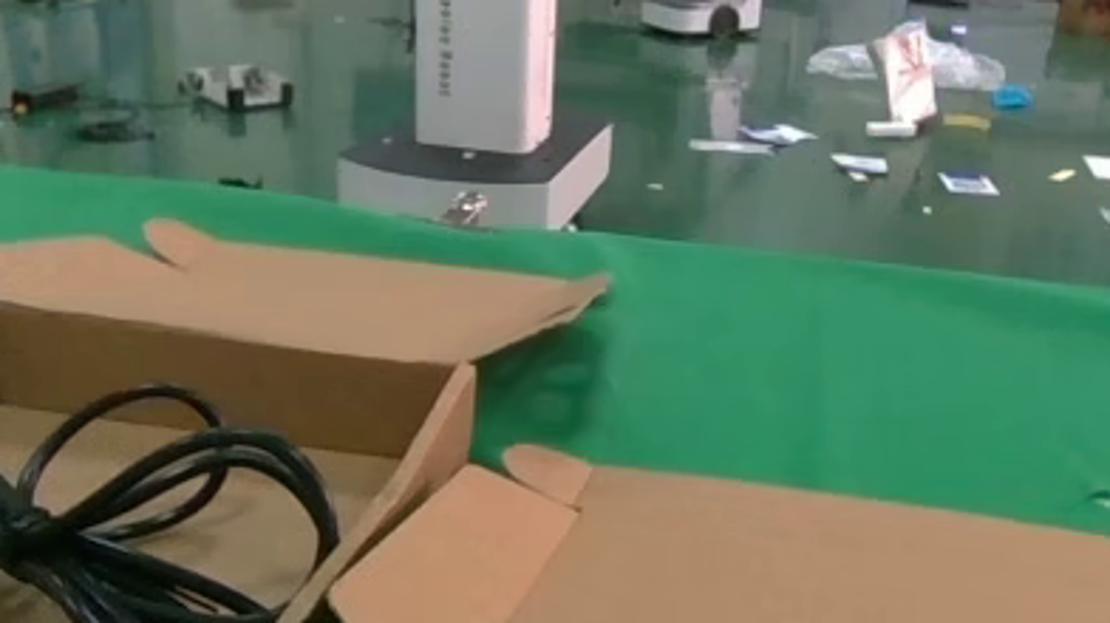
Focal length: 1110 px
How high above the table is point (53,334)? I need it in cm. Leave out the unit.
3.9
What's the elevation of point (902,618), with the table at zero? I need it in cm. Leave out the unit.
1.9
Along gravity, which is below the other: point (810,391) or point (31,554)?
point (810,391)
